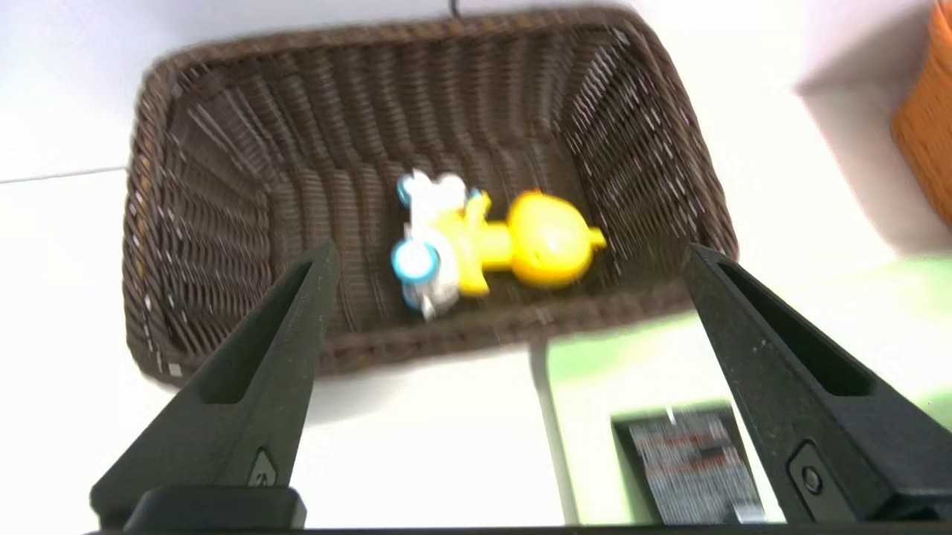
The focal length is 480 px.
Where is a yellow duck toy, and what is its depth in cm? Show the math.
Position in the image: (540, 244)
Opposite edges: (515, 200), (525, 283)
Size in pixels = √((525 − 515)² + (283 − 200)²) = 84 px
Real size ≈ 5.1 cm
Depth = focal length × real size ÷ size in pixels = 480 × 5.1 ÷ 84 = 29.1 cm
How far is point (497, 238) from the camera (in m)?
0.288
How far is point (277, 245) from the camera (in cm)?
33.0
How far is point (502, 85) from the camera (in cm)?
32.4
